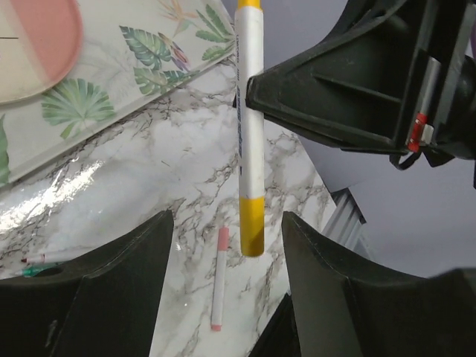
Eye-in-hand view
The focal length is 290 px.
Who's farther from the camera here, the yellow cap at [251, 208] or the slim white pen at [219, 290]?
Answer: the slim white pen
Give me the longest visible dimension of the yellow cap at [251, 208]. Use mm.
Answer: 28 mm
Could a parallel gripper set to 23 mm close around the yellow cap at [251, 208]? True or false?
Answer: true
